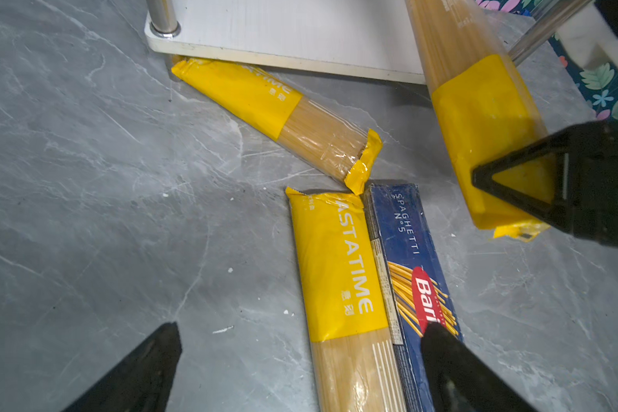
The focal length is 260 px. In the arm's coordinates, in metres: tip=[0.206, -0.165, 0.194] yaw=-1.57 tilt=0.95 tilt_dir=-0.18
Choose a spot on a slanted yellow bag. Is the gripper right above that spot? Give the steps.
Slanted yellow bag: pixel (359, 388)
Where the gripper would land: (256, 333)
Error right in the picture ~ 0.091 m
Error up in the picture ~ -0.042 m
Picture right, in the arm's axes = (cos(yaw), sin(yaw)) = (cos(-1.57), sin(-1.57)) = (0.001, -1.000)
Picture up, in the arm's axes = (-sin(yaw), cos(yaw)) = (1.000, 0.001)
Move = error right * picture right + error up * picture up = 0.091 * (0.001, -1.000) + (-0.042) * (1.000, 0.001) = (-0.042, -0.091) m
Target = tip + move = (0.206, -0.165) + (-0.042, -0.091) = (0.164, -0.256) m
Distance to move = sqrt((-0.042)**2 + (-0.091)**2) = 0.100 m
Lined up (within 0.02 m)? 0.100 >= 0.02, so no
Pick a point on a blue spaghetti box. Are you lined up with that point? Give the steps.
Blue spaghetti box: pixel (411, 277)
Where the gripper would land: (256, 333)
Error right in the picture ~ 0.152 m
Error up in the picture ~ 0.046 m
Picture right, in the arm's axes = (cos(yaw), sin(yaw)) = (cos(-1.57), sin(-1.57)) = (0.001, -1.000)
Picture up, in the arm's axes = (-sin(yaw), cos(yaw)) = (1.000, 0.001)
Move = error right * picture right + error up * picture up = 0.152 * (0.001, -1.000) + 0.046 * (1.000, 0.001) = (0.046, -0.152) m
Target = tip + move = (0.206, -0.165) + (0.046, -0.152) = (0.252, -0.317) m
Distance to move = sqrt(0.046**2 + (-0.152)**2) = 0.159 m
Lined up (within 0.02 m)? 0.159 >= 0.02, so no
